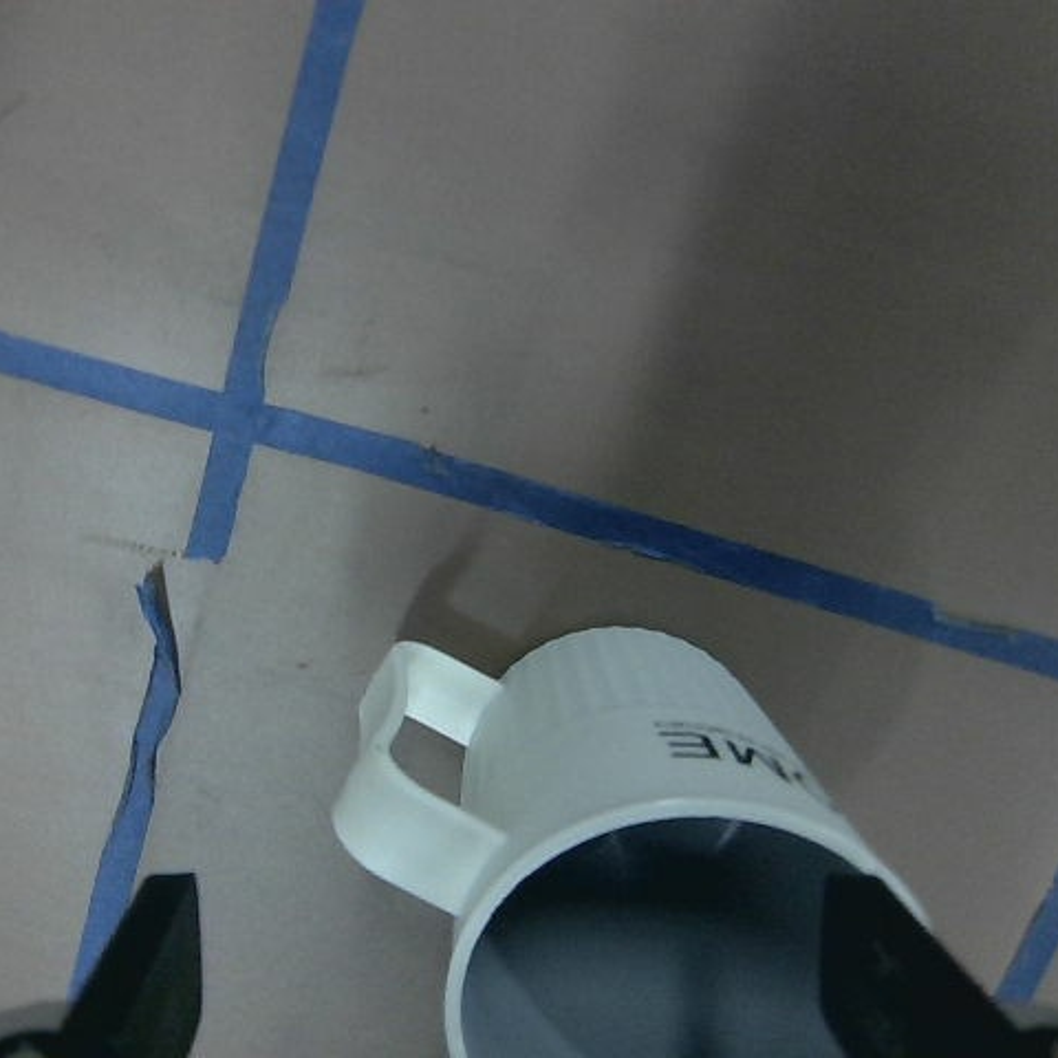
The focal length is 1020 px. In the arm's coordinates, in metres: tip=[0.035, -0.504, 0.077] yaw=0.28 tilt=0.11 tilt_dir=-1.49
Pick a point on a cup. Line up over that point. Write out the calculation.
Cup: at (631, 858)
Going straight down, the gripper lands at: (499, 849)
Offset right in the image ≈ 0.037 m
Offset up in the image ≈ -0.049 m
Image right, in the arm's axes = (cos(yaw), sin(yaw)) = (cos(0.28), sin(0.28)) = (0.961, 0.276)
Image up, in the arm's axes = (-sin(yaw), cos(yaw)) = (-0.276, 0.961)
Move = offset right * image right + offset up * image up = 0.037 * (0.961, 0.276) + (-0.049) * (-0.276, 0.961) = (0.049, -0.037) m
Target = tip + move = (0.035, -0.504) + (0.049, -0.037) = (0.084, -0.541) m
Distance to move = sqrt(0.049^2 + (-0.037)^2) = 0.061 m
Lined up before the move (within 0.02 m)? 0.061 >= 0.02, so no
